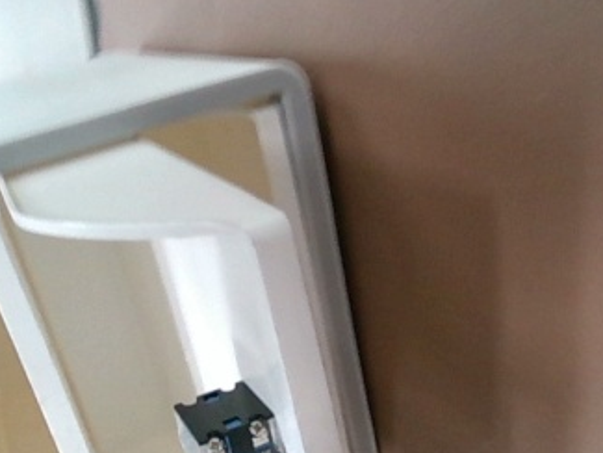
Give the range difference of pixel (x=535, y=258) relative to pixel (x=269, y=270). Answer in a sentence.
In this image, pixel (x=535, y=258) is behind pixel (x=269, y=270) by roughly 34 millimeters.
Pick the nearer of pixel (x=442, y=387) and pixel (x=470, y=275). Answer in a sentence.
Of pixel (x=442, y=387) and pixel (x=470, y=275), the camera is closer to pixel (x=470, y=275).
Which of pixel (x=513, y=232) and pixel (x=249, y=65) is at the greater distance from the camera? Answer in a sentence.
Between pixel (x=513, y=232) and pixel (x=249, y=65), the greater distance from the camera belongs to pixel (x=249, y=65).
